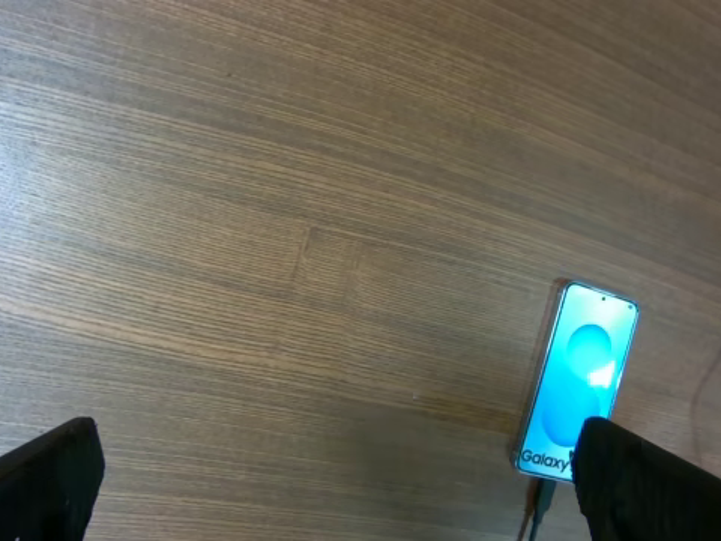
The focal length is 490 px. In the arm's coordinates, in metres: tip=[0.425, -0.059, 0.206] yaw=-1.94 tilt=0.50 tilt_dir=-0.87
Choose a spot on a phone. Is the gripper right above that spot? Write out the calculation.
Phone: at (597, 316)
Going straight down, the gripper lands at: (252, 317)
Offset right in the image ≈ 0.257 m
Offset up in the image ≈ -0.005 m
Image right, in the arm's axes = (cos(yaw), sin(yaw)) = (cos(-1.94), sin(-1.94)) = (-0.361, -0.933)
Image up, in the arm's axes = (-sin(yaw), cos(yaw)) = (0.933, -0.361)
Move = offset right × image right + offset up × image up = 0.257 × (-0.361, -0.933) + (-0.005) × (0.933, -0.361) = (-0.097, -0.238) m
Target = tip + move = (0.425, -0.059) + (-0.097, -0.238) = (0.328, -0.297) m
Length of the move = √((-0.097)² + (-0.238)²) = 0.257 m
Lined up (within 0.02 m)? 0.257 ≥ 0.02, so no
